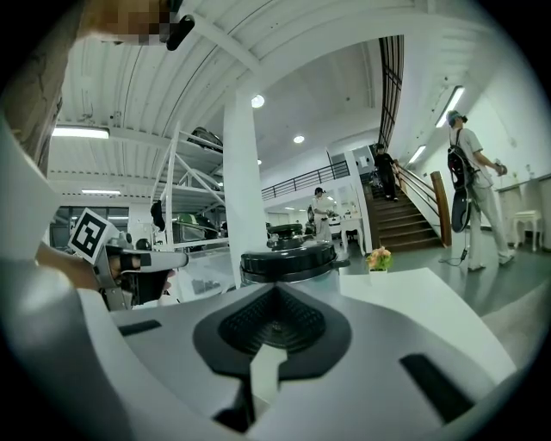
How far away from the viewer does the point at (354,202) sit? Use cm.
280.8
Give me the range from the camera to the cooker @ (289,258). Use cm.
22.5
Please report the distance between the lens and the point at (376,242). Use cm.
193.6
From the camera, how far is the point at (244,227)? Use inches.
37.3
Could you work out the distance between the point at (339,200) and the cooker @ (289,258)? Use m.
6.542
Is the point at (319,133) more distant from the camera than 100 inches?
Yes.
